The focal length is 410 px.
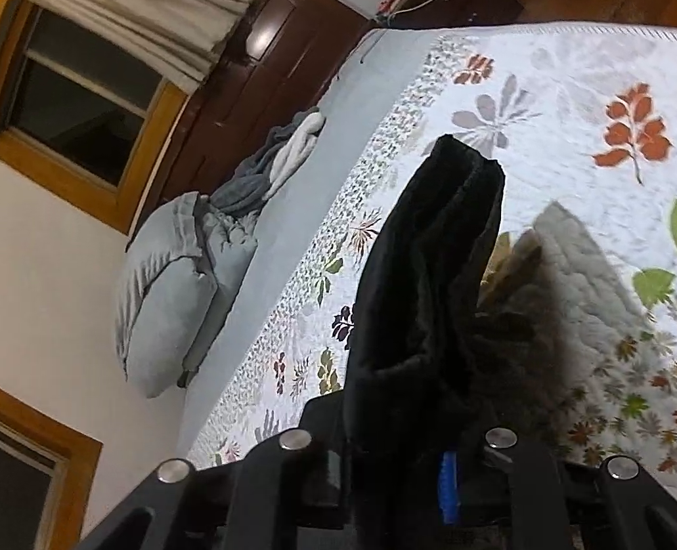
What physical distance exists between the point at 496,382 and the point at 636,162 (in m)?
0.18

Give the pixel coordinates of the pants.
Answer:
[429, 285]

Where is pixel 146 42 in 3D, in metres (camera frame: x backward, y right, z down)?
(-1.620, -1.015, -1.139)

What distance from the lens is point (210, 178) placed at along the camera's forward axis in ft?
6.75

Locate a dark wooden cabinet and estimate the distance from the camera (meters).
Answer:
[278,75], 1.802 meters

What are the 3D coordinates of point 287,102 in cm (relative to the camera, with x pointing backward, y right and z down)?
(-185.4, -26.9, -84.6)

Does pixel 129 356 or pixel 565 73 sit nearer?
pixel 565 73

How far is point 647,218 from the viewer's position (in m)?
0.19

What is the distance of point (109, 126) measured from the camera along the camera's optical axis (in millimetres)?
2057

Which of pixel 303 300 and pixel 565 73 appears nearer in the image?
pixel 565 73

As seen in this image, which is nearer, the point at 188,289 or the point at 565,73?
the point at 565,73

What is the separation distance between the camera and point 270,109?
1.88 m

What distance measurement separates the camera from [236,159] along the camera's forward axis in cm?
200.0

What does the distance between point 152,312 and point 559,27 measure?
1.53m

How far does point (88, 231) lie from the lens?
2239 millimetres

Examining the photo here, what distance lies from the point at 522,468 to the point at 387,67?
1107 mm

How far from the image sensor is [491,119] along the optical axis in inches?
15.63

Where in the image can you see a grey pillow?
(180,298)

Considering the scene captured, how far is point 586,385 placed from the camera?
18.7 centimetres

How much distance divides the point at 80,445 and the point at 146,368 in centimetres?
77.0
